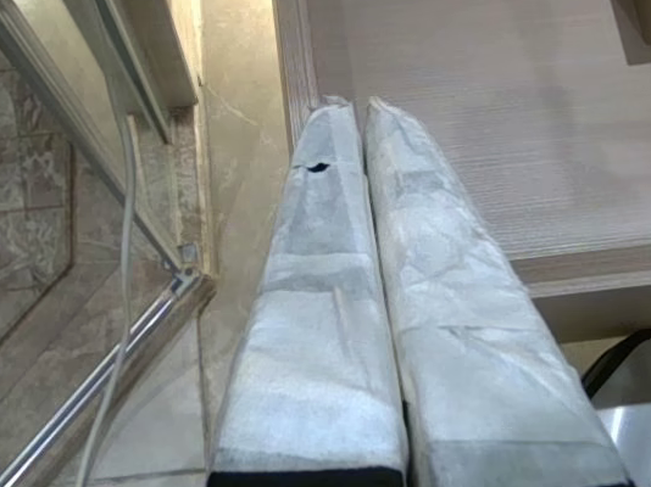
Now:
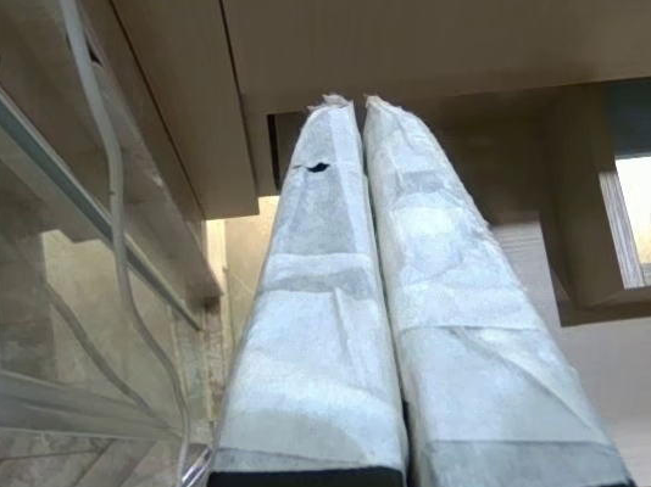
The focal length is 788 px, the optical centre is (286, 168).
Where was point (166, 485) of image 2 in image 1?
[124, 322]
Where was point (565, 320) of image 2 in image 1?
[630, 57]
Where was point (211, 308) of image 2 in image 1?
[182, 119]
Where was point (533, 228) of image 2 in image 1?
out of view
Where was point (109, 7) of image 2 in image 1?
out of view
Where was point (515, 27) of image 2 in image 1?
out of view
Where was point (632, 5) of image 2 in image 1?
out of view
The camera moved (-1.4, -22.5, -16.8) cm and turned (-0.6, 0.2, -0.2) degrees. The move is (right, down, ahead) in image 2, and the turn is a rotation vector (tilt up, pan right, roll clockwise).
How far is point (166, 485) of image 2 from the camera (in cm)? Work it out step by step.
In image 1: (124, 322)
Lens distortion: small
Corrected for the turn = (124, 322) rotated by (0.6, -0.2, 0.2) degrees = (121, 313)
Disparity in y = 313 − 485 = -172 px
Pixels from centre = 313 − 168 = 145 px
Depth = (focal length × move down − pixels from centre × move ahead) / disparity = (788 × (-22.5) − 145 × (-16.8)) / (-172) = (-17730 − (-2436)) / (-172) = -15294 / (-172) = 88.9 cm
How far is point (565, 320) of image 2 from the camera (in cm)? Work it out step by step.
In image 1: (630, 57)
Lens distortion: small
Corrected for the turn = (630, 57) rotated by (0.6, -0.2, 0.2) degrees = (628, 50)
Disparity in y = 50 − 320 = -270 px
Pixels from centre = 50 − 168 = -118 px
Depth = (focal length × move down − pixels from centre × move ahead) / disparity = (788 × (-22.5) − (-118) × (-16.8)) / (-270) = (-17730 − 1982.4) / (-270) = -19712.4 / (-270) = 73.0 cm
